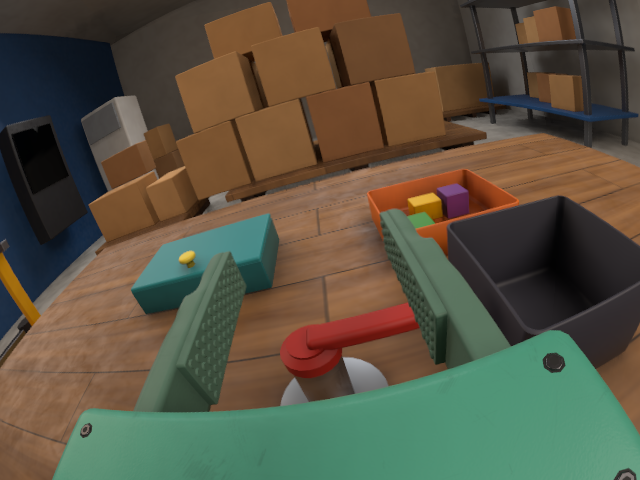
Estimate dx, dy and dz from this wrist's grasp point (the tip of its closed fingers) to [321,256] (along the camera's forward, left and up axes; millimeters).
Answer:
(287, -8, -21)

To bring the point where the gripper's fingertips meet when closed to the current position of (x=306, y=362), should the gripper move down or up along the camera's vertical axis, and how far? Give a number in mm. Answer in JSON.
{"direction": "down", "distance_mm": 70}

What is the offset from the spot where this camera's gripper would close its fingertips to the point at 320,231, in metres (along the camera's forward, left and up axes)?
(0.360, -0.006, 0.017)

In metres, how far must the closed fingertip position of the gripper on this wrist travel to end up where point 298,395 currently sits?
0.149

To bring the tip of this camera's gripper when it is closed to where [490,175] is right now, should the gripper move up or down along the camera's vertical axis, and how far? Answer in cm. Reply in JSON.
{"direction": "up", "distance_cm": 13.3}

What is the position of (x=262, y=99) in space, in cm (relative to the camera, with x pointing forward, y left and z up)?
(346.4, 72.3, 176.8)

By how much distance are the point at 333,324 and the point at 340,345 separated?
0.014 meters

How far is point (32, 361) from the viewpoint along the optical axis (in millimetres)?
351

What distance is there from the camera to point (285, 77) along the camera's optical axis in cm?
265.5

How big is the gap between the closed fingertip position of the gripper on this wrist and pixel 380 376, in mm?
144

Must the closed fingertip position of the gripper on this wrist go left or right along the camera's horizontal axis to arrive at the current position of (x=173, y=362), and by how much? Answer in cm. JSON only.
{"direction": "left", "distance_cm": 3.8}

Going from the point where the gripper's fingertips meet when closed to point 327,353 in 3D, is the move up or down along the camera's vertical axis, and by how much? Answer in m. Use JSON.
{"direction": "down", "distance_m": 0.066}

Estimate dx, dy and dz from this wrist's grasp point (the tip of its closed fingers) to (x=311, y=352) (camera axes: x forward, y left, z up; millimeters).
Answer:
(27, 0, -65)

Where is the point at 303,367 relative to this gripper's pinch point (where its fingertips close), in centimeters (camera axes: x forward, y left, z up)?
(2.3, 0.4, -7.3)

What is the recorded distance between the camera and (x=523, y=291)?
0.841 feet

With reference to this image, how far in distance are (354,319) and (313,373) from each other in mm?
42

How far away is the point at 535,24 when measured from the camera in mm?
2606

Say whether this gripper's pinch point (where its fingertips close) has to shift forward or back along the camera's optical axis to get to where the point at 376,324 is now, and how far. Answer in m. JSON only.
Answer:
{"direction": "forward", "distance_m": 0.025}

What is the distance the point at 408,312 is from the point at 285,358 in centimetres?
8.1

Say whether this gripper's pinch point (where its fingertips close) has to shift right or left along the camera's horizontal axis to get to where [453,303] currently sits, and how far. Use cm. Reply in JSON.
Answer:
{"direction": "right", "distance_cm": 4.0}
